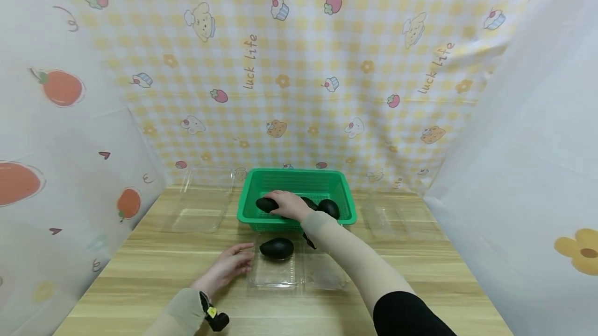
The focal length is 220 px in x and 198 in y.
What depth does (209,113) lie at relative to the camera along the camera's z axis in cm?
64.9

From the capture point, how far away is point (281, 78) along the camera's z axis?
581 millimetres

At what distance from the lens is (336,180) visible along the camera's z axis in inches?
31.16

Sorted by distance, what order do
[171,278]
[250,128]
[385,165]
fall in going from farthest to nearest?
[385,165]
[250,128]
[171,278]

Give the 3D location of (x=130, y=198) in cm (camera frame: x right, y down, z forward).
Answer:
(-52.5, 10.5, 66.5)

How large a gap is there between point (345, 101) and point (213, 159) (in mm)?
490

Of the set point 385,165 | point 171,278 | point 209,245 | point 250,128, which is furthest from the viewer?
point 385,165

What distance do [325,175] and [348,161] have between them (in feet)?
0.337

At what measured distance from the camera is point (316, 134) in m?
0.691

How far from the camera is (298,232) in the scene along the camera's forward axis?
0.609 metres

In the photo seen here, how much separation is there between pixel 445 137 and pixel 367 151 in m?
0.238

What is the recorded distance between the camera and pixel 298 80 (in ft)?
1.899

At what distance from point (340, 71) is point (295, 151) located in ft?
0.996

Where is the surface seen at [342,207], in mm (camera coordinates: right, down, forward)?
(134, 146, 726)

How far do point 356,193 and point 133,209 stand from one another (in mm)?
770

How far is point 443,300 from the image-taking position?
0.558 metres

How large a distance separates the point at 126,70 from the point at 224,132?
0.938 ft

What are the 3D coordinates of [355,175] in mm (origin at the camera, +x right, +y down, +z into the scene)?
(203, 35, 837)

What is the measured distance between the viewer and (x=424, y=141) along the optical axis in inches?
27.62

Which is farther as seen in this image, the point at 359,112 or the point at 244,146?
the point at 244,146

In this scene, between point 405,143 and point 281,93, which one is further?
point 405,143

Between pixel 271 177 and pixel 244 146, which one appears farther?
pixel 271 177

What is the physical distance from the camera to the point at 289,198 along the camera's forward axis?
587 mm
